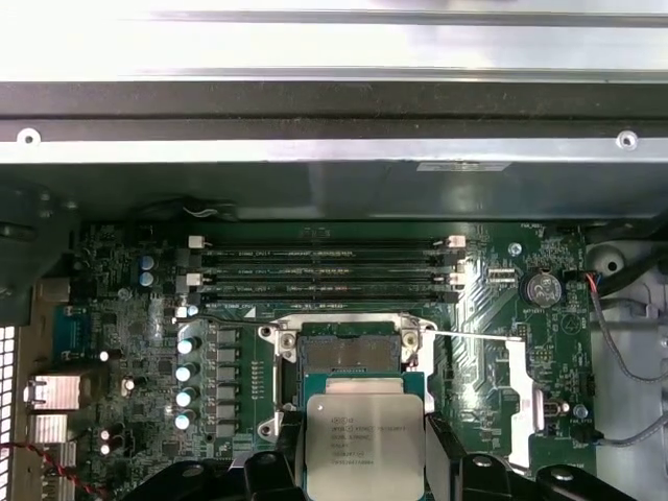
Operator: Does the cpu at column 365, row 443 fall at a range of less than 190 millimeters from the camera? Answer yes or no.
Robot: Yes.
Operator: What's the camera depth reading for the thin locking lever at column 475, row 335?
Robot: 240 millimeters.
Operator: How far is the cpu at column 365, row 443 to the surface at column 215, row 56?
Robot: 252 millimeters.
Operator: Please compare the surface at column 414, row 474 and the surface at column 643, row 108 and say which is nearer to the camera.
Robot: The surface at column 643, row 108.
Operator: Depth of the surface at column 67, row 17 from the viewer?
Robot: 275 millimeters.
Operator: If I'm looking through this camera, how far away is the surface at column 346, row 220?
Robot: 246 millimeters.
